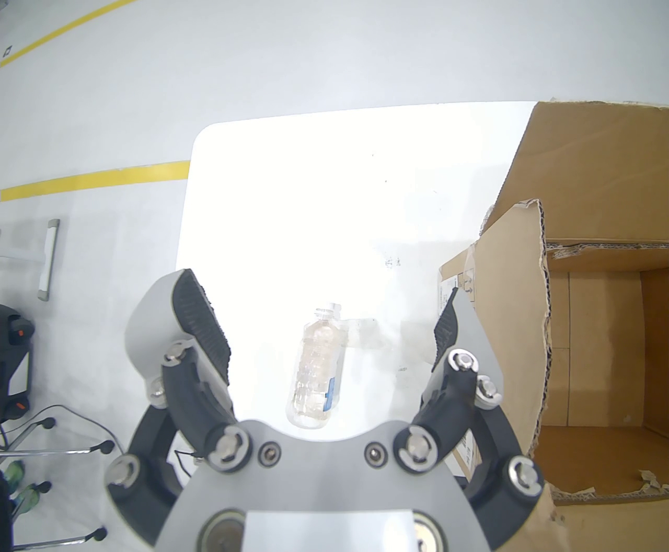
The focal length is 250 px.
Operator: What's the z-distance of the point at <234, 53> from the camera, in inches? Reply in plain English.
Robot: About 49.3 inches from the camera.
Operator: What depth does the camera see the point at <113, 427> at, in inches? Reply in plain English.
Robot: Estimated at 45.1 inches.
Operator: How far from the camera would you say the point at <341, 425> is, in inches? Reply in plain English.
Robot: That's 15.4 inches.
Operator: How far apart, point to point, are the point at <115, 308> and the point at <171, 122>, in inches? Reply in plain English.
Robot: I get 40.1 inches.
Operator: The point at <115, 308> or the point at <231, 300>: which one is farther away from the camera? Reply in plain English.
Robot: The point at <115, 308> sits farther back.
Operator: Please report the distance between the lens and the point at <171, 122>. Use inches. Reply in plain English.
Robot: Approximately 50.5 inches.
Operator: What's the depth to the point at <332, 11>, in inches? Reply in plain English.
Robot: Roughly 46.0 inches.
